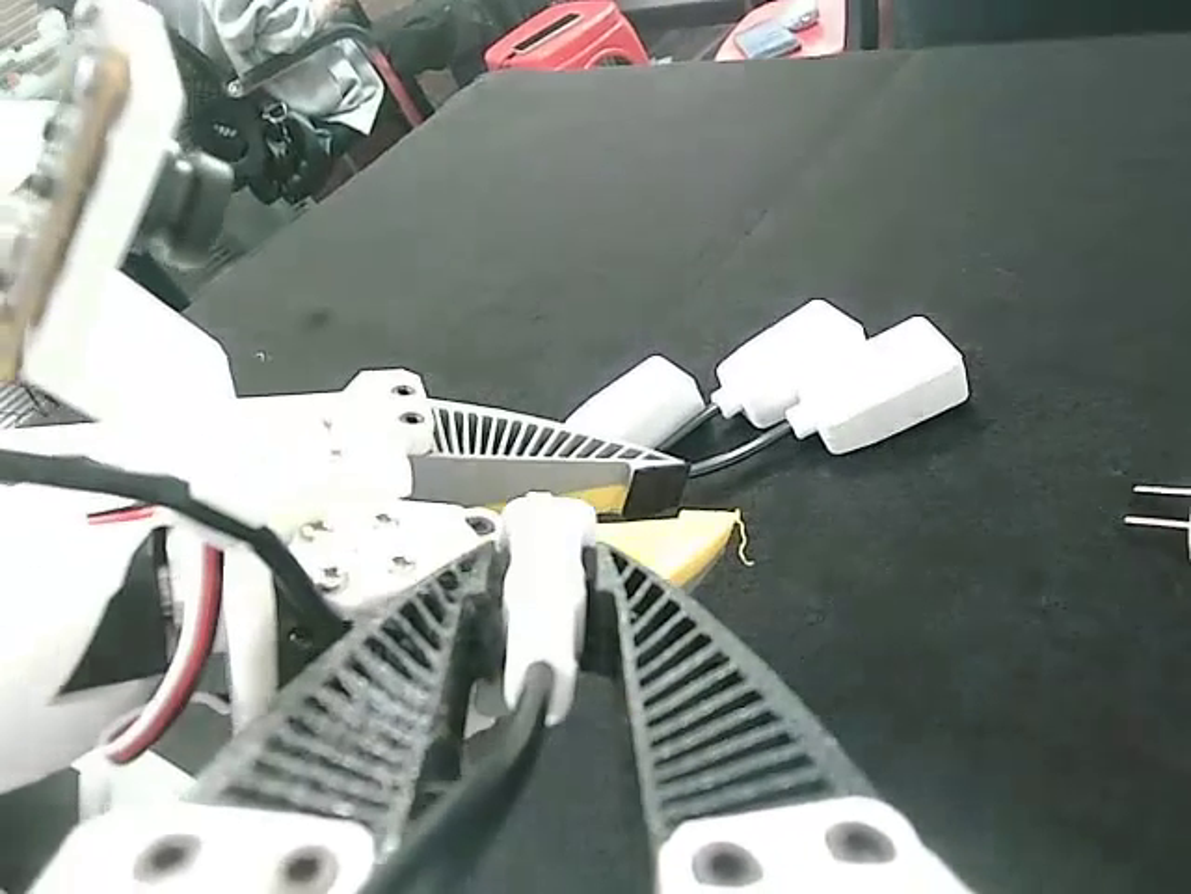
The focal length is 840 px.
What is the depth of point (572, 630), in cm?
11.7
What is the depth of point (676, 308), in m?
0.357
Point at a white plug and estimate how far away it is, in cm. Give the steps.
Pixel: (548, 632)
Edges: (503, 609), (585, 609)
Size in pixels = 585 - 503 = 82 px
Physical size ≈ 1.2 cm
Depth = focal length * physical size / size in pixels = 840 * 1.2 / 82 = 12.3 cm
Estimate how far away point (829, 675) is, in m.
0.226
